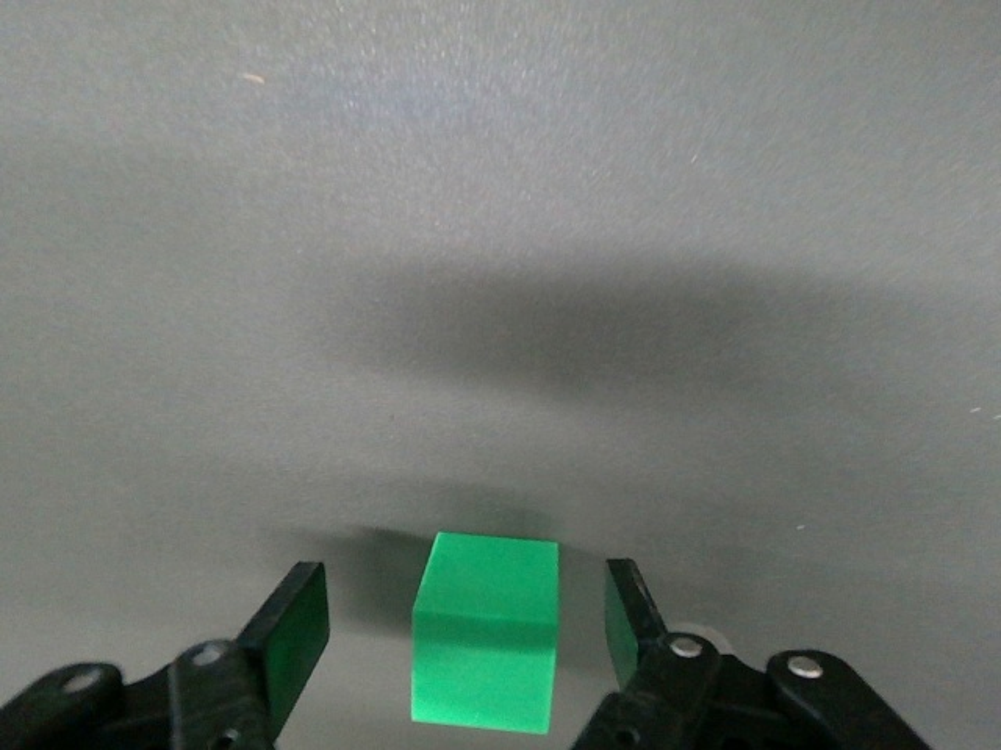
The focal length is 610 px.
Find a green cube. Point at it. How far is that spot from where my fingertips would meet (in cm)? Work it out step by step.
Where the fingertips would meet: at (467, 610), depth ≈ 16.4 cm
Green cube: at (488, 597), depth ≈ 14.9 cm
Ahead = object depth − fingertip depth = 14.9 − 16.4 = -1.5 cm
Right of the fingertips ≈ 0.6 cm
Down from the fingertips ≈ -0.9 cm
Straight-line distance = √(ahead² + right² + down²) = √((-1.5)² + 0.6² + (-0.9)²) = 1.8 cm
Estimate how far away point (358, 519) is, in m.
0.17
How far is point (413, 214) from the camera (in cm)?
14.7
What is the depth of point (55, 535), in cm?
18.2
